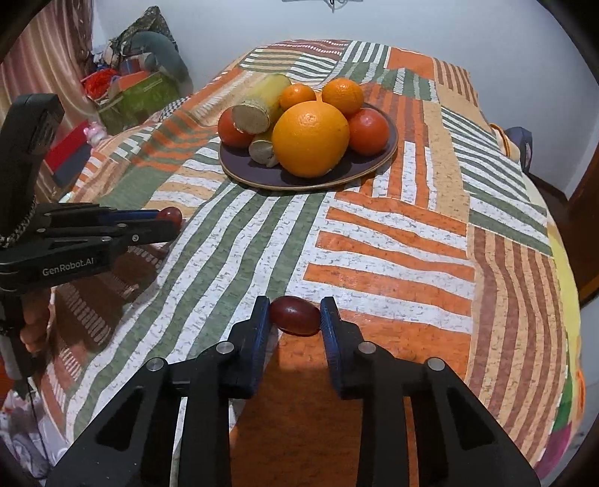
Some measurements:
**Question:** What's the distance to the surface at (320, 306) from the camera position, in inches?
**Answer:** ~4.6 inches.

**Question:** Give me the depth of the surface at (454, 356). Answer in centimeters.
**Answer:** ~9.8 centimeters.

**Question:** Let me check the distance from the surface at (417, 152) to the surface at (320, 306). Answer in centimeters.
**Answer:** ~19.7 centimeters.

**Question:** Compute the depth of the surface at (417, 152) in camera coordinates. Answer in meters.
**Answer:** ~0.204 meters.

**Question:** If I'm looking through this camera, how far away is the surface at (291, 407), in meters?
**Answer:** ~0.092 meters.

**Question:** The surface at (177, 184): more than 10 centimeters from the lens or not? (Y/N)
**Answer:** Y.

